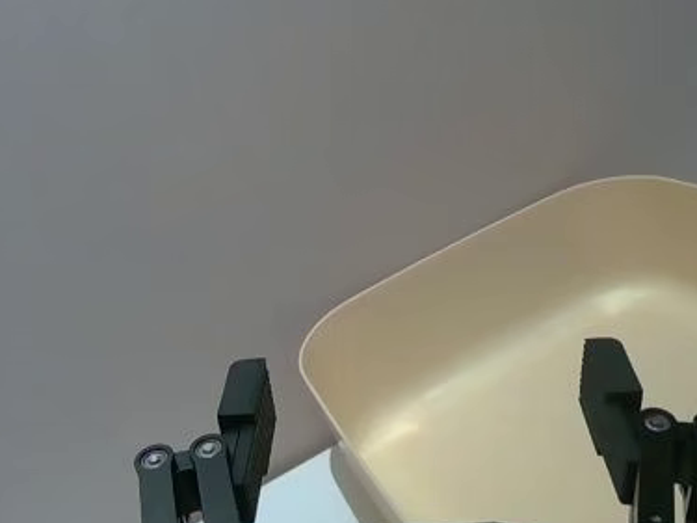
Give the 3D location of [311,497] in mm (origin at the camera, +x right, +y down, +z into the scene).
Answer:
(-19, 120, 378)

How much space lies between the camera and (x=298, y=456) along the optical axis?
1.343 feet

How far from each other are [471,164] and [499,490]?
178mm

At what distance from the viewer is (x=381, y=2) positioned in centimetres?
36.0

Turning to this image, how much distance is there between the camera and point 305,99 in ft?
1.177

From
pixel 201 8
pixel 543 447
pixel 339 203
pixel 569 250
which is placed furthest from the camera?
pixel 569 250

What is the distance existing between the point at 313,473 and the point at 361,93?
200 mm

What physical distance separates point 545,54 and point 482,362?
0.592ft

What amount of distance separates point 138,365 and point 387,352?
0.424ft

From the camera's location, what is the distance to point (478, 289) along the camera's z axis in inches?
16.44

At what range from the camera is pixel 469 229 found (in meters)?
0.427

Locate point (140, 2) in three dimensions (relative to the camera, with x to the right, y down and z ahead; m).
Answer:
(-0.089, -0.110, 0.313)

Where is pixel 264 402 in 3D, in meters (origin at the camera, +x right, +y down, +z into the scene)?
(-0.019, 0.033, 0.173)

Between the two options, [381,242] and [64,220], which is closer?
[64,220]

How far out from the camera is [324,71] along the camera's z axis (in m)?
0.358

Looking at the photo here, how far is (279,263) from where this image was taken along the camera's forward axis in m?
0.380

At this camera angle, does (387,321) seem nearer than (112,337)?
No

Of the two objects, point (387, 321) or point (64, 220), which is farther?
point (387, 321)

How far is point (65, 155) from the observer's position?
1.046 ft

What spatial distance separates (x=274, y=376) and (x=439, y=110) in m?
0.169

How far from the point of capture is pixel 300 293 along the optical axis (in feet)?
1.279

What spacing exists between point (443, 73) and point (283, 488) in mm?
235

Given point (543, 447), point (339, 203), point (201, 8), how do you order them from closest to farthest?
point (201, 8), point (543, 447), point (339, 203)
